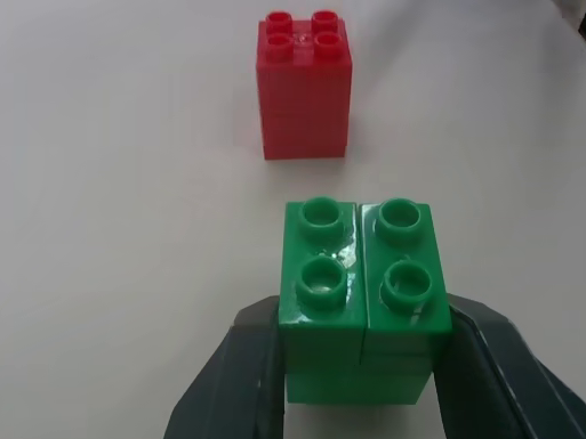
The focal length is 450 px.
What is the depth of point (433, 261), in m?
0.088
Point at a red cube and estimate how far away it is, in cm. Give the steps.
Pixel: (304, 59)
Opposite edges: (303, 21), (303, 157)
Apparent size = 157 - 21 = 136 px
True size ~ 4.9 cm
Depth = focal length * true size / apparent size = 450 * 4.9 / 136 = 16.2 cm
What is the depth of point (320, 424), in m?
0.104
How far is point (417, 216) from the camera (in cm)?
9.2
